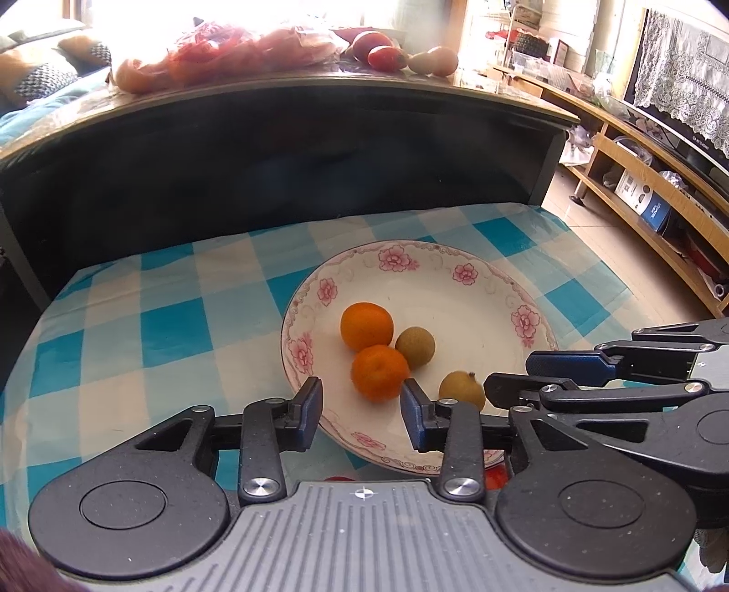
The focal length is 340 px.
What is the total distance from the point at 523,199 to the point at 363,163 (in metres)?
0.23

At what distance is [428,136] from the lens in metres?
0.29

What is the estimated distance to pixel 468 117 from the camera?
28.3cm

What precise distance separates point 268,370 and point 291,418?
12.0cm

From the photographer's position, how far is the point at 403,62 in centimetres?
26.4

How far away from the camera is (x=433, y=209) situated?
35.8 cm

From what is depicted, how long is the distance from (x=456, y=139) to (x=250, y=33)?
0.718 feet

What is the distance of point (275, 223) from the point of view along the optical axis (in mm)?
315

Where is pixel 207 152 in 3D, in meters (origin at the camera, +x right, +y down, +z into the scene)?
(-0.127, -0.129, 0.238)

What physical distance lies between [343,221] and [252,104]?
14.8 cm

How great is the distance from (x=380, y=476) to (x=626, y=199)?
128.3cm

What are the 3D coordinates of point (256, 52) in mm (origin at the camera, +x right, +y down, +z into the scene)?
(-86, -207, 207)

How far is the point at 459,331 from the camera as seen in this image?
0.803 feet

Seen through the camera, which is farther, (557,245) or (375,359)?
(557,245)

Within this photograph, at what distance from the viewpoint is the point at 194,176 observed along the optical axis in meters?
0.25

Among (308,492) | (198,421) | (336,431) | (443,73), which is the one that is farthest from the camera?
(443,73)

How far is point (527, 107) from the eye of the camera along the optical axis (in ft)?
0.89

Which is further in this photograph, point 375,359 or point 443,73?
point 443,73

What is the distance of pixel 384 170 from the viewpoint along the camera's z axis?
30.8 cm

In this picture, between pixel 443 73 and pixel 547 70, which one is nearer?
pixel 443 73

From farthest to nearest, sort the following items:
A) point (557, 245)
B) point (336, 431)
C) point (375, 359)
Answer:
point (557, 245) → point (375, 359) → point (336, 431)

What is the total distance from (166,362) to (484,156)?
1.172 ft

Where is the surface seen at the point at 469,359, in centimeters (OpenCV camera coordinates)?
(7.5, 3.6, 22.9)
